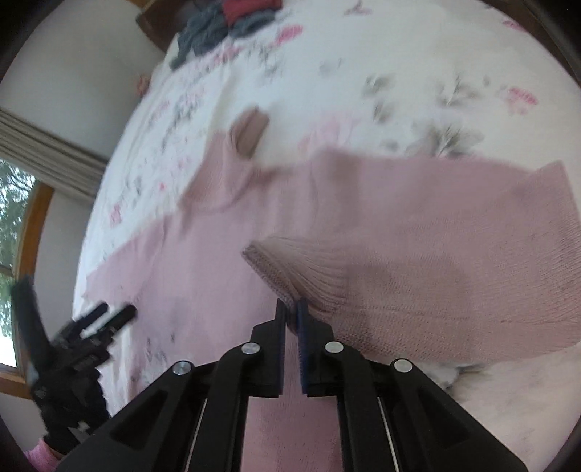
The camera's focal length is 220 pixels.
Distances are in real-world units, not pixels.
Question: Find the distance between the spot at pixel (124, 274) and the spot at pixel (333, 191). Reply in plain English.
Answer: Straight-line distance, the spot at pixel (124, 274) to the spot at pixel (333, 191): 0.482 meters.

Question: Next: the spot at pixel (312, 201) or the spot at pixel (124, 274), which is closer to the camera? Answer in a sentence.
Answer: Measured from the camera, the closer of the spot at pixel (312, 201) and the spot at pixel (124, 274) is the spot at pixel (312, 201).

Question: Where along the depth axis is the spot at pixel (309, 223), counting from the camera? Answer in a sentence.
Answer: The image puts the spot at pixel (309, 223) at a depth of 0.194 meters.

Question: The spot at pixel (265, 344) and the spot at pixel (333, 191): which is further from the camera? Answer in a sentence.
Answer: Of the spot at pixel (265, 344) and the spot at pixel (333, 191), the more remote from the camera is the spot at pixel (333, 191).

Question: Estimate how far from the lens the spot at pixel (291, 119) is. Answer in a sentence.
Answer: The spot at pixel (291, 119) appears at a camera distance of 0.255 meters.

